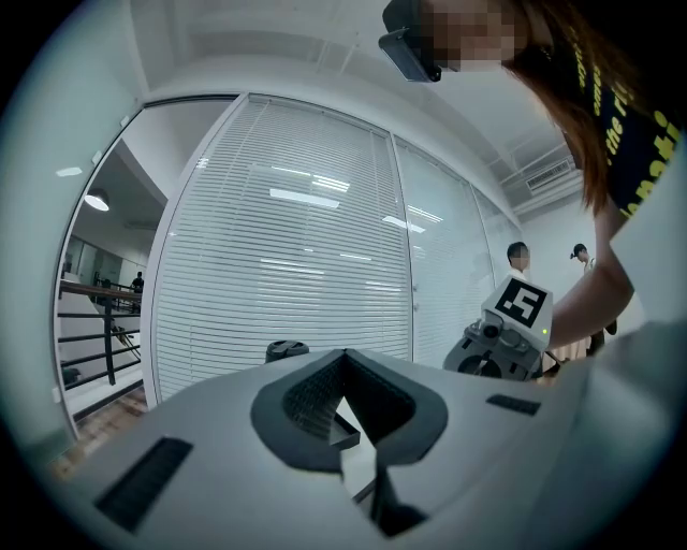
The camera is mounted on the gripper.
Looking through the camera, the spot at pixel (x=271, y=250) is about 23.0 inches away.
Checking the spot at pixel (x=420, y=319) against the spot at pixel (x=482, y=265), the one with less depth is the spot at pixel (x=420, y=319).
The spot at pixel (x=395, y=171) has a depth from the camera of 37.4 inches.
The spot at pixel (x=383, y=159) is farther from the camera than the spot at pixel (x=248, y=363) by 18.4 inches.
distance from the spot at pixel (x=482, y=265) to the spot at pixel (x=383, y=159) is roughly 45.7 inches
